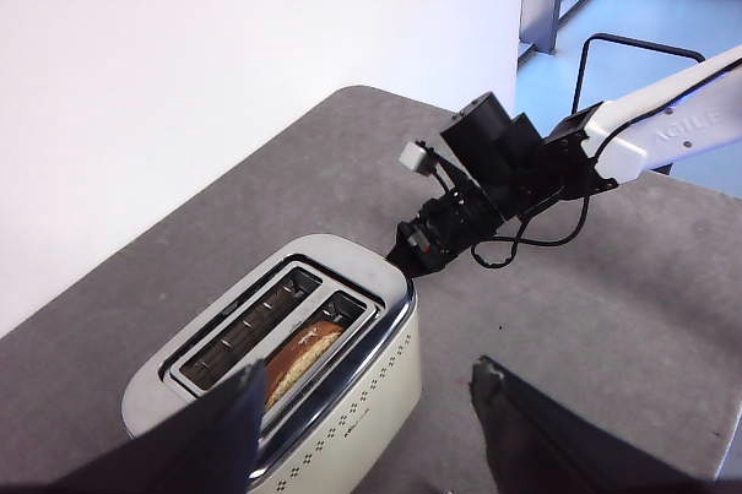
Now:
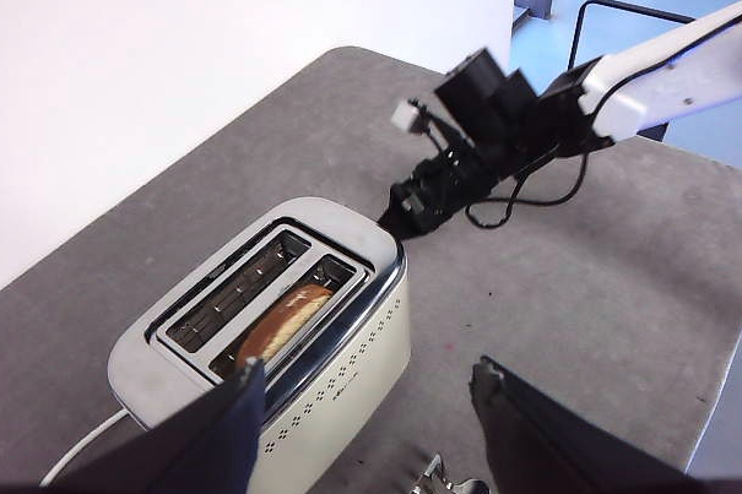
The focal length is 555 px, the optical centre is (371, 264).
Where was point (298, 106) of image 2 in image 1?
[309, 143]
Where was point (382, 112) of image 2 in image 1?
[391, 148]
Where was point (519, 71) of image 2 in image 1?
[524, 115]
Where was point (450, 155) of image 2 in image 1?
[456, 194]
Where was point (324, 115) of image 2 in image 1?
[334, 152]
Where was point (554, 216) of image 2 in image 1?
[563, 250]
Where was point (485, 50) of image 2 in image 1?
[490, 95]
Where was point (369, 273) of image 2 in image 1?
[380, 310]
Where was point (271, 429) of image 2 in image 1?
[283, 468]
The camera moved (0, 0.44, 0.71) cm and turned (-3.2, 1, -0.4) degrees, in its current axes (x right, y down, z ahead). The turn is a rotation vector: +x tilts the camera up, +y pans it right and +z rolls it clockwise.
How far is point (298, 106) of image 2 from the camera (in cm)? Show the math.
Match in image 1: (309, 143)
Lens distortion: small
Without the rotation = (309, 143) rotated by (3.2, -1, 0.4) degrees = (299, 109)
Shift in y = 109 − 106 = 3 px, too small to triangulate
Depth by eye ≈ 96.5 cm
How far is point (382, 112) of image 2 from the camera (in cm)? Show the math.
Match in image 1: (391, 148)
Lens distortion: small
Without the rotation = (391, 148) rotated by (3.2, -1, 0.4) degrees = (382, 115)
Shift in y = 115 − 112 = 3 px, too small to triangulate
Depth by eye ≈ 93.3 cm
